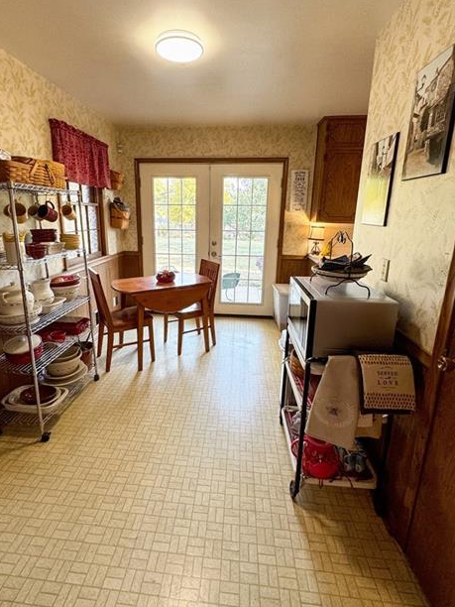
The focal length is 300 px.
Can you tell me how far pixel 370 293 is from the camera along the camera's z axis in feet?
4.75

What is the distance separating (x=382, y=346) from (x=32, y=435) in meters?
2.18

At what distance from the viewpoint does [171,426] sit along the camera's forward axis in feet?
7.01

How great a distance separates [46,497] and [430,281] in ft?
6.94

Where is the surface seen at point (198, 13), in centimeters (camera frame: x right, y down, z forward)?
(-16, -155, 149)

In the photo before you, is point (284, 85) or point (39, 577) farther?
point (284, 85)

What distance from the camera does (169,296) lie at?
2.81 metres

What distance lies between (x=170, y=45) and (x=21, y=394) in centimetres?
250

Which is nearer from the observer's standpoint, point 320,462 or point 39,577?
point 39,577

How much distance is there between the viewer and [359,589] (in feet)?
4.34

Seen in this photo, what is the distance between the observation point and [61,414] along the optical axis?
2.20 meters

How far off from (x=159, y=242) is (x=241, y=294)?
4.44 ft

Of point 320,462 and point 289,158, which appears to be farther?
point 289,158

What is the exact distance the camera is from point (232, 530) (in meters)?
1.50

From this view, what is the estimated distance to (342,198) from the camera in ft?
11.5

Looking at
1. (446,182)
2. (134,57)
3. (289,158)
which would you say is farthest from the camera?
(289,158)

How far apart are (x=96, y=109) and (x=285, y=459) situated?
145 inches

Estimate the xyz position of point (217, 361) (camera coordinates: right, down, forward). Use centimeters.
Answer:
(-11, 57, 305)

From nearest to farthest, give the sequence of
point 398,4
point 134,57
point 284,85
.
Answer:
point 398,4 → point 134,57 → point 284,85

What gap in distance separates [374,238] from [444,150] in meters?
0.65

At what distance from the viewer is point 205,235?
396cm

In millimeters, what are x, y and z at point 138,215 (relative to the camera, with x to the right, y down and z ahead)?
(-1229, -1208, 3945)

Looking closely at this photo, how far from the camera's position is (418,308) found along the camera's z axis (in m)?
1.38
